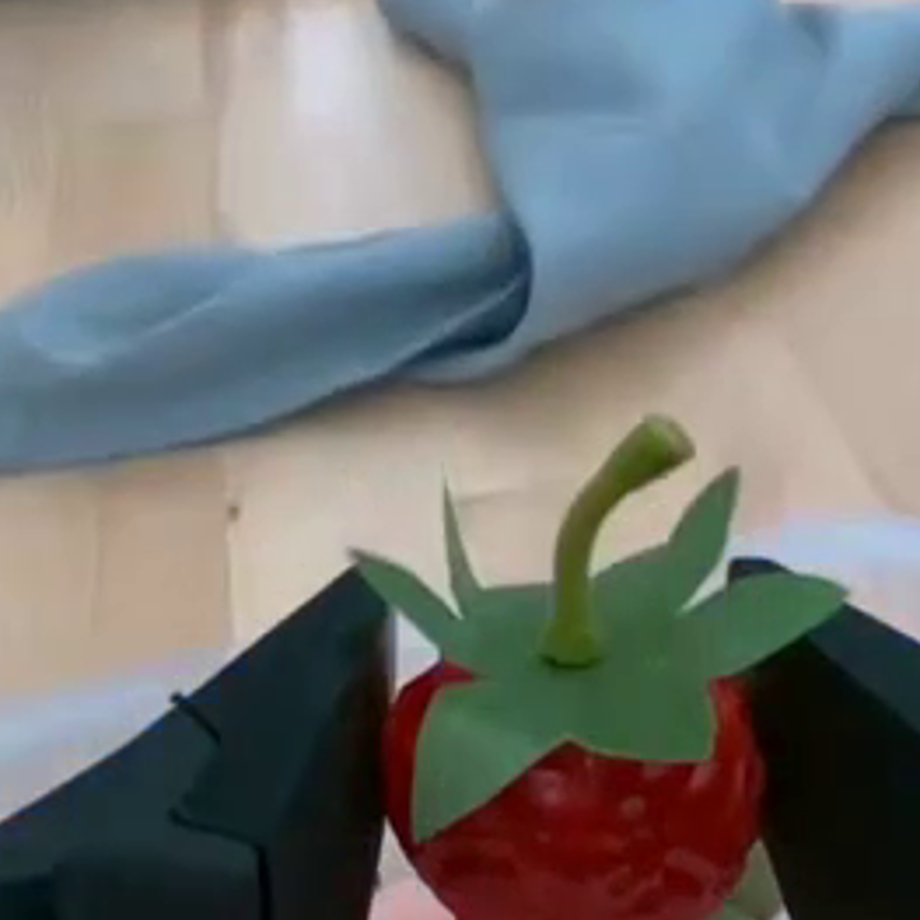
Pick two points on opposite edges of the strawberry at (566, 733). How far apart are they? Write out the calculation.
Actual span ≈ 4.0 cm
Opposite edges: (400, 838), (812, 579)
Span in the image = √((812 - 400)² + (838 - 579)²) = 487 px
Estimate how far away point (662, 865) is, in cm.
8.3
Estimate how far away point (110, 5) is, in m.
0.442
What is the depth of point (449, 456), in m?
0.261
